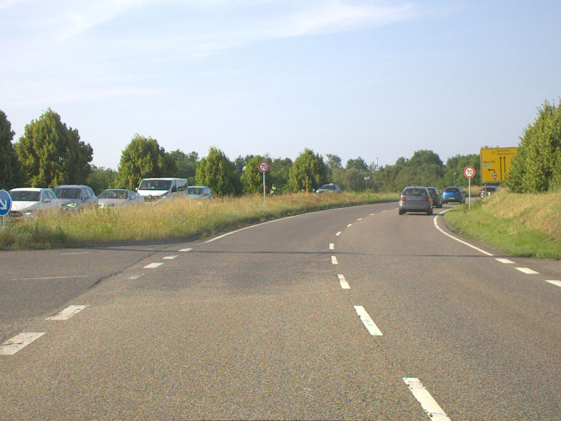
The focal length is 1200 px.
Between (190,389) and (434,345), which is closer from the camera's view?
(190,389)

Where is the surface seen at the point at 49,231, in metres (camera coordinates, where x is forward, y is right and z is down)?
(28.58, -5.52, 0.51)

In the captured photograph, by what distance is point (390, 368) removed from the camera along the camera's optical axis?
10294 millimetres

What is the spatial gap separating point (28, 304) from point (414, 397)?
7.76m

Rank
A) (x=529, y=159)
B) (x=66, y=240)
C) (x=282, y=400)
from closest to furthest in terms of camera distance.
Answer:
1. (x=282, y=400)
2. (x=66, y=240)
3. (x=529, y=159)

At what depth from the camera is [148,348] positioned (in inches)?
441

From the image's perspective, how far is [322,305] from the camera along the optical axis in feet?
51.5

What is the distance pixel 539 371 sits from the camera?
10315mm

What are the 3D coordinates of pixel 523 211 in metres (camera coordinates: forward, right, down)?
(44.30, 8.93, 0.03)

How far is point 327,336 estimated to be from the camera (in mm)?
12517

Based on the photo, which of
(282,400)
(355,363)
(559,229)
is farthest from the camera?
(559,229)

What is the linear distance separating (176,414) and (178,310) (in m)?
6.74

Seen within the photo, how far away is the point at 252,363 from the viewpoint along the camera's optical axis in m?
10.4

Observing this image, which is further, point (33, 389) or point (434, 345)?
point (434, 345)

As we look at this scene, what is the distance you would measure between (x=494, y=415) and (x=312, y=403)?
1.28 metres

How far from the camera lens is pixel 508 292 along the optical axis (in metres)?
18.2

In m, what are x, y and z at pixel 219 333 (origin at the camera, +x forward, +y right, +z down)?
(12.53, -0.64, 1.27)

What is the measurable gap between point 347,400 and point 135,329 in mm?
4511

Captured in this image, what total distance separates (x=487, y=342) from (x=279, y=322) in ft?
8.45

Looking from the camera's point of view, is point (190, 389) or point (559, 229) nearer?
point (190, 389)

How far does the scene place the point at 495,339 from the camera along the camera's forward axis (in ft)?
41.0

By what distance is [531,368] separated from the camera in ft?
34.2

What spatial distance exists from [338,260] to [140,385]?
16311mm
